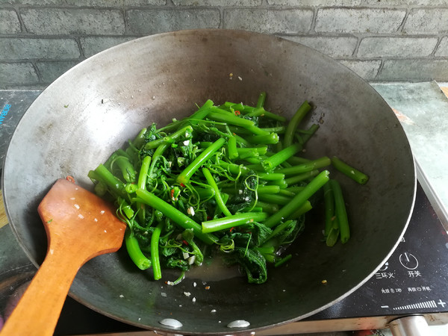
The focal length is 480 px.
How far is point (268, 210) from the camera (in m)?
0.433
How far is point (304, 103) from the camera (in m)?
0.483
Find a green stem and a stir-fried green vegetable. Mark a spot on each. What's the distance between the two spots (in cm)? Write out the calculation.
Green stem: at (175, 215), depth ≈ 40.7 cm
Stir-fried green vegetable: at (221, 189), depth ≈ 44.3 cm
Difference in the image plane ≈ 4.4 cm
Depth difference = 44.3 - 40.7 = 3.6 cm
Straight-line distance = √(difference in the image plane² + depth difference²) = √(4.4² + 3.6²) = 5.7 cm
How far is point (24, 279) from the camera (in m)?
0.408
